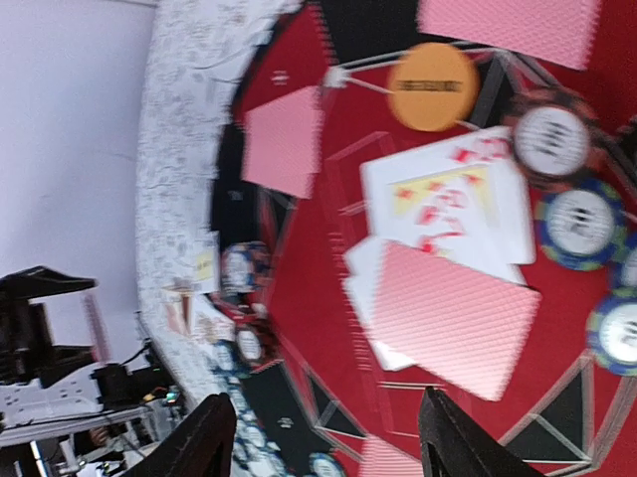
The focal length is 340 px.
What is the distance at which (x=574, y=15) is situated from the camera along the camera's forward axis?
9.8cm

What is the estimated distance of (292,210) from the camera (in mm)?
249

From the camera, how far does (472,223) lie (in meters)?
0.150

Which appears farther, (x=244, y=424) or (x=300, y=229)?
(x=244, y=424)

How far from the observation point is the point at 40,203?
53.0 centimetres

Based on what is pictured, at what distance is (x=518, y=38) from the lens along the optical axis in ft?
0.394

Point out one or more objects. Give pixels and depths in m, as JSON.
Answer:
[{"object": "red-backed card", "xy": [453, 318], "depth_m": 0.161}, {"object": "orange button", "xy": [430, 86], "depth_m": 0.155}]

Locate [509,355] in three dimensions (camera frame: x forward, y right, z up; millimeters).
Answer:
(139, 90, -57)

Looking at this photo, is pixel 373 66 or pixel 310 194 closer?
pixel 373 66

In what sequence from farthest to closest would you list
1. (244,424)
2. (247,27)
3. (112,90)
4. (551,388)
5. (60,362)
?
1. (112,90)
2. (244,424)
3. (247,27)
4. (60,362)
5. (551,388)

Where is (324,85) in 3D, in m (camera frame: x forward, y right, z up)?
(0.214, 0.003, 0.102)

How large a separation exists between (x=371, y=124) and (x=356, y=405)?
18.5 centimetres

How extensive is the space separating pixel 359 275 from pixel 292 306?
0.076 metres

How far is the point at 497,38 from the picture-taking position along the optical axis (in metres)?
0.128

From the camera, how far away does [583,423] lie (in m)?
0.108

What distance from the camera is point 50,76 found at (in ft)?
1.542

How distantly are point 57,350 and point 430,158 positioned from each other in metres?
0.371

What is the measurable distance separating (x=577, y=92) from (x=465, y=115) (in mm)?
57
